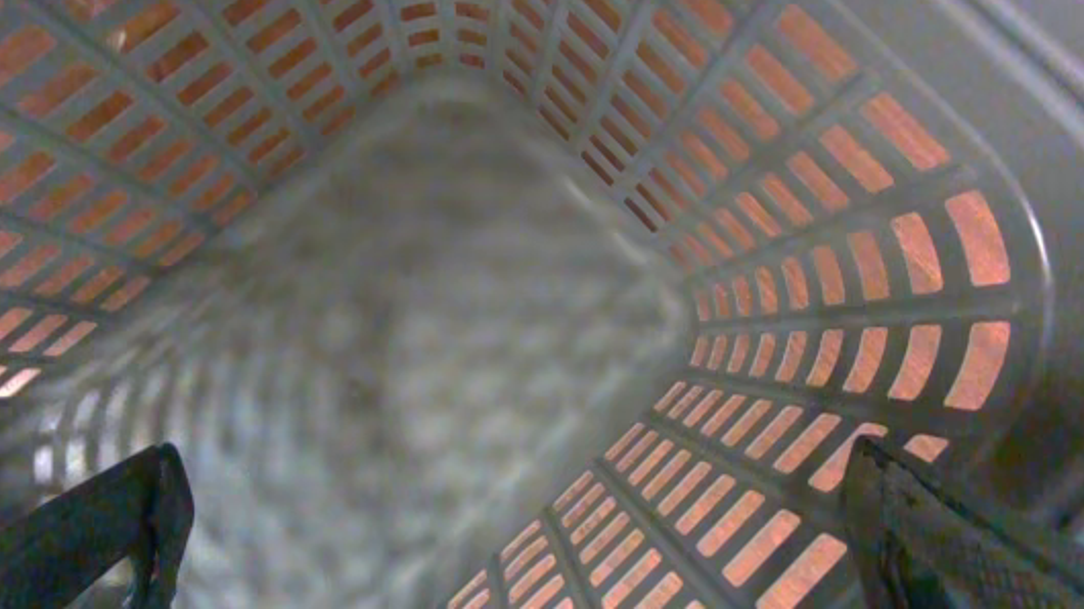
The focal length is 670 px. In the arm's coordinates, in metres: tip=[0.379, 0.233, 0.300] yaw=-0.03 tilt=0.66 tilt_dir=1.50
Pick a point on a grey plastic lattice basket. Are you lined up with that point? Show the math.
Grey plastic lattice basket: pixel (853, 111)
Where the gripper would land if it went straight down: (504, 404)
Error right in the picture ≈ 0.098 m
Error up in the picture ≈ 0.089 m
Picture right, in the arm's axes = (cos(yaw), sin(yaw)) = (cos(-0.03), sin(-0.03)) = (1.000, -0.030)
Picture up, in the arm's axes = (-sin(yaw), cos(yaw)) = (0.030, 1.000)
Move = error right × picture right + error up × picture up = 0.098 × (1.000, -0.030) + 0.089 × (0.030, 1.000) = (0.101, 0.086) m
Target = tip + move = (0.379, 0.233) + (0.101, 0.086) = (0.480, 0.319) m
Length of the move = √(0.101² + 0.086²) = 0.133 m
Lined up (within 0.02 m)? 0.133 ≥ 0.02, so no
